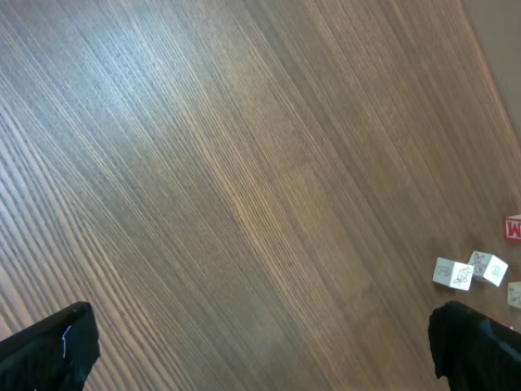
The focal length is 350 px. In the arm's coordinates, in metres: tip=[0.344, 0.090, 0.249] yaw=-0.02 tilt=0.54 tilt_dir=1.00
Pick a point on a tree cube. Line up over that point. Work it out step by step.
Tree cube: pixel (454, 272)
Going straight down, the gripper lands at: (189, 229)
Error right in the picture ≈ 0.299 m
Error up in the picture ≈ -0.054 m
Picture right, in the arm's axes = (cos(yaw), sin(yaw)) = (cos(-0.02), sin(-0.02)) = (1.000, -0.020)
Picture up, in the arm's axes = (-sin(yaw), cos(yaw)) = (0.020, 1.000)
Move = error right × picture right + error up × picture up = 0.299 × (1.000, -0.020) + (-0.054) × (0.020, 1.000) = (0.298, -0.060) m
Goal = tip + move = (0.344, 0.090) + (0.298, -0.060) = (0.642, 0.030) m
Distance to move = √(0.298² + (-0.060)²) = 0.304 m
Lined up before the move (within 0.02 m)? 0.304 ≥ 0.02, so no
